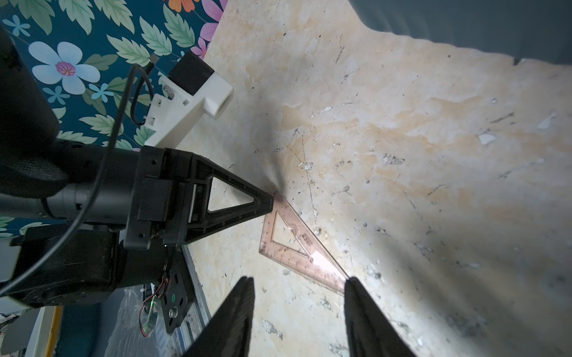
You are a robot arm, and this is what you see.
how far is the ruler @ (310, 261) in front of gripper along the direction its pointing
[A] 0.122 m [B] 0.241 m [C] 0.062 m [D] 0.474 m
C
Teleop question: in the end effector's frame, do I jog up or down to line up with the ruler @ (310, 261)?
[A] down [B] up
A
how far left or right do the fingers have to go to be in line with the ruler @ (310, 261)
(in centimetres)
right: 1.4 cm
